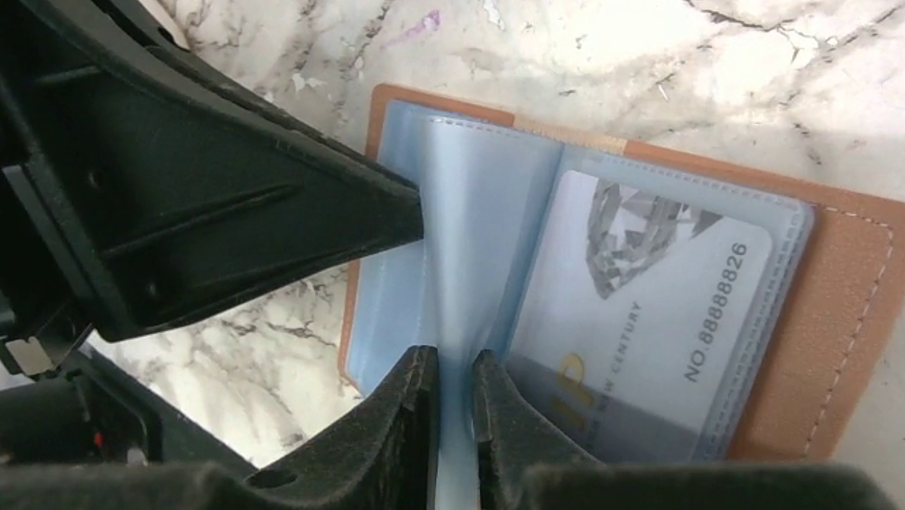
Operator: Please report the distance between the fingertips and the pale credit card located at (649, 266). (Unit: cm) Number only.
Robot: 5.1
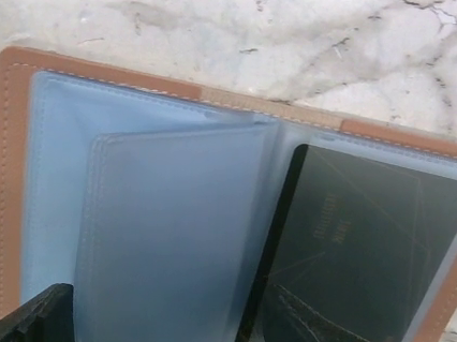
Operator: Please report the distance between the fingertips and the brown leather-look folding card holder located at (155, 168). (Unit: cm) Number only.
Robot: 4.2
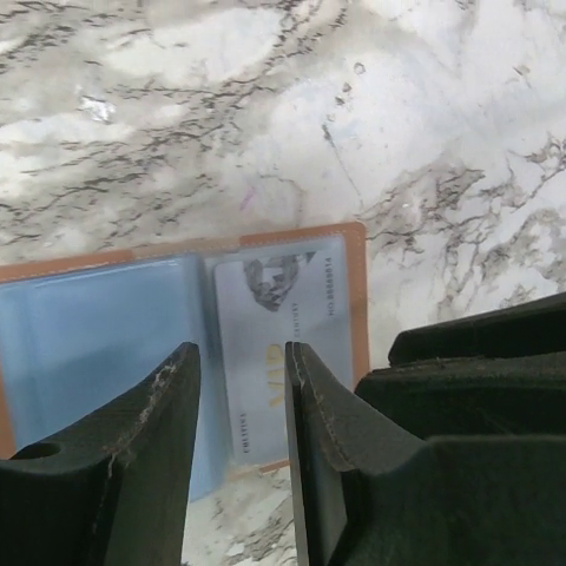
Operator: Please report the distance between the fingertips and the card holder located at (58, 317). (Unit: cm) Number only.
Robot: 6.6
